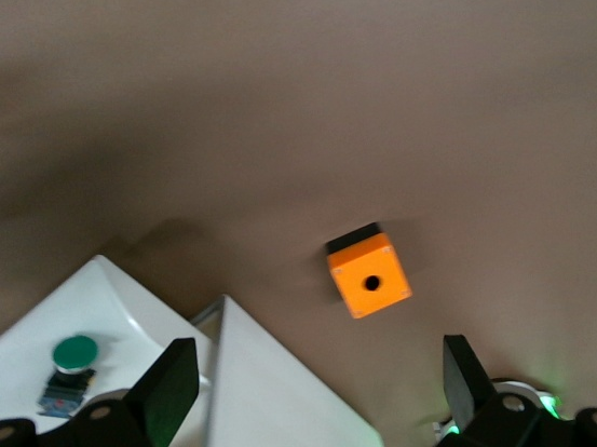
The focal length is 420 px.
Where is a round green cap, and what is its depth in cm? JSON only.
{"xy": [76, 354], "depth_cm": 39.9}
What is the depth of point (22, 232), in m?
0.454
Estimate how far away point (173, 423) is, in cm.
12.7
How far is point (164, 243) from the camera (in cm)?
48.8
